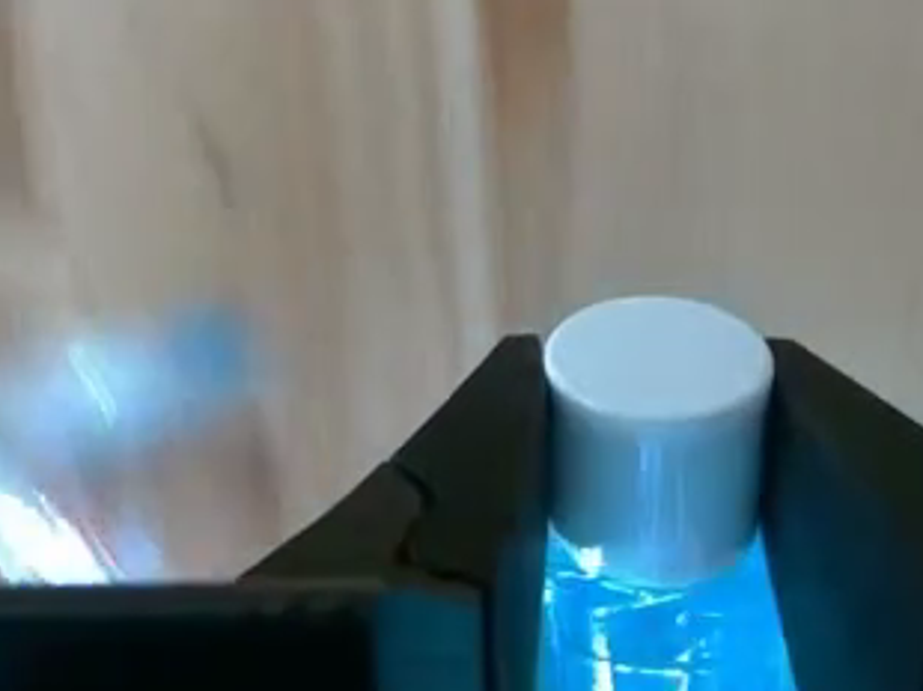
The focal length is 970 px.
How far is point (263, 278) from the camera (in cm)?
17.7
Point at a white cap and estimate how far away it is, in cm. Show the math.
Pixel: (659, 370)
Edge pixels: (659, 299), (659, 585)
Span in the image = 585 − 299 = 286 px
True span ≈ 2.8 cm
Distance from the camera = focal length × true span / span in the image = 970 × 2.8 / 286 = 9.5 cm
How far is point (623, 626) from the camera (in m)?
0.099
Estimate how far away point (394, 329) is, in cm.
17.3
